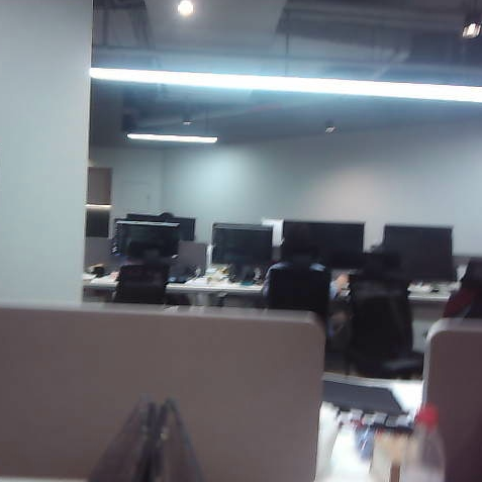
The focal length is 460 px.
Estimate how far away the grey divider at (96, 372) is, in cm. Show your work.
True size ≈ 29.8 cm
Edges: (94, 462), (98, 306)
Apparent size = √((98 − 94)² + (462 − 306)²) = 156 px
Distance = focal length × true size / apparent size = 460 × 29.8 / 156 = 87.9 cm
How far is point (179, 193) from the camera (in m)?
5.948
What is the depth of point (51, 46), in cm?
243.7
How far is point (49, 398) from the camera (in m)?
0.856
